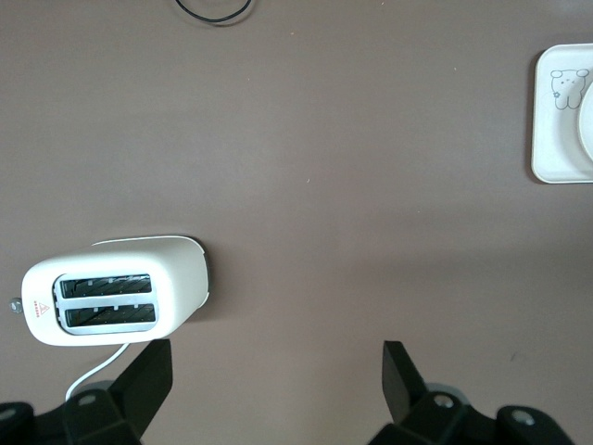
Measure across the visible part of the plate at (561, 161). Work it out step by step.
Actual size ≈ 22.1 cm
Edge pixels: (562, 44), (562, 183)
Apparent size = 183 - 44 = 139 px
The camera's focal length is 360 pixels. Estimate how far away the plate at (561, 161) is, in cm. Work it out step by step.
Distance from the camera = focal length * actual size / apparent size = 360 * 22.1 / 139 = 57.2 cm
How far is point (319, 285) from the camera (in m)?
0.639
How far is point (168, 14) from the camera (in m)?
0.597
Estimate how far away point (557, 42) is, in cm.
58.0
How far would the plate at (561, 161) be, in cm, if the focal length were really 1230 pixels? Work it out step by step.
Distance from the camera = focal length * actual size / apparent size = 1230 * 22.1 / 139 = 195.6 cm
